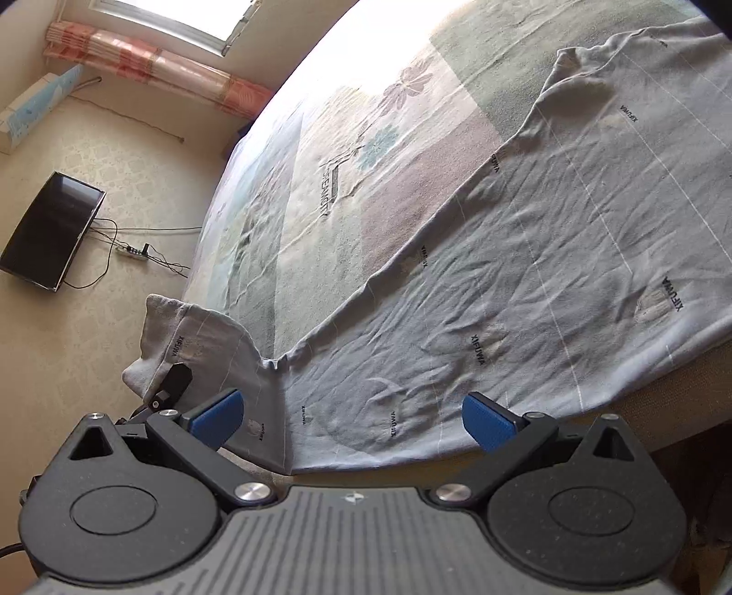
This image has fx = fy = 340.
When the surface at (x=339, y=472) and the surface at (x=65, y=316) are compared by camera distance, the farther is the surface at (x=65, y=316).
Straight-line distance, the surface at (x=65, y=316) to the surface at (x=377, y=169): 179 centimetres.
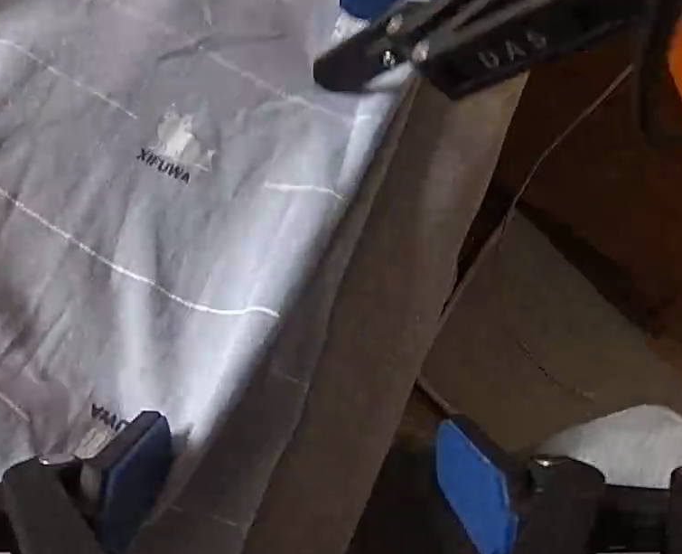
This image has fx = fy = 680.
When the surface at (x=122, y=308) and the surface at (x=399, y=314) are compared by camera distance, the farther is the surface at (x=399, y=314).
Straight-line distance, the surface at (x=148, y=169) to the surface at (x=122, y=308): 5 centimetres.
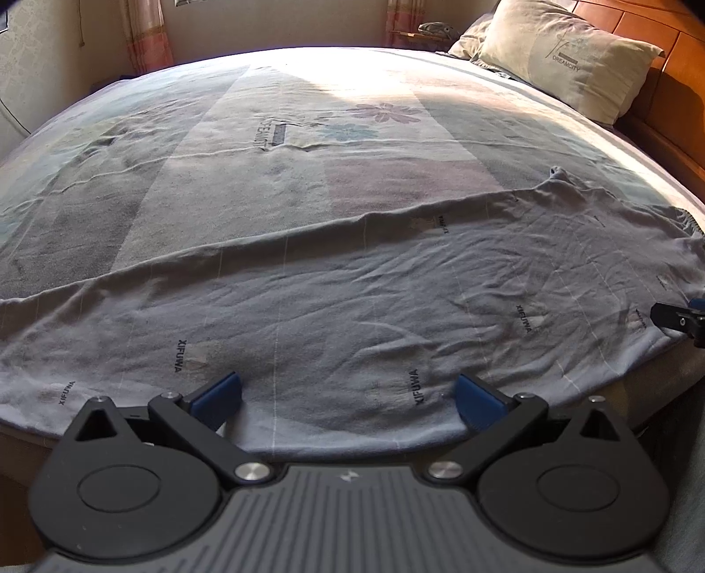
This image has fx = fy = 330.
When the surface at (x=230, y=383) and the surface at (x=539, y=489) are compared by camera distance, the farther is the surface at (x=230, y=383).
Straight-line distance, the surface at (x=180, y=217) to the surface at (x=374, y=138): 23 centimetres.
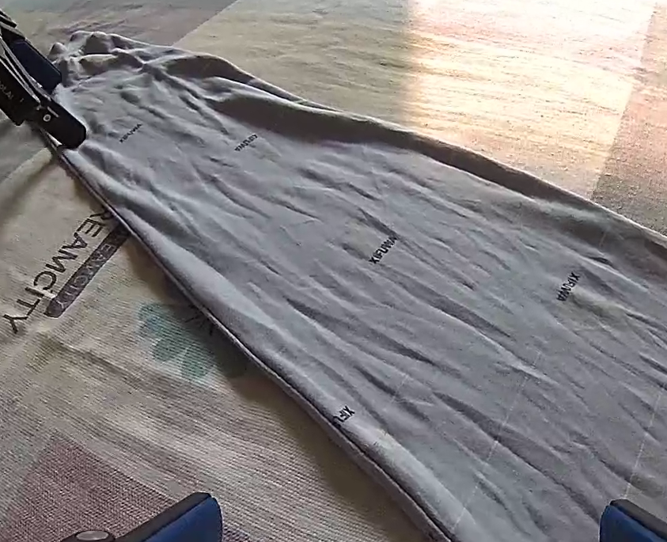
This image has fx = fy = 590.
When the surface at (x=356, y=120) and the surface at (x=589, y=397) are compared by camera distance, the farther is the surface at (x=356, y=120).
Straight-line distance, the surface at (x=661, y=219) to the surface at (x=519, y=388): 13 centimetres.
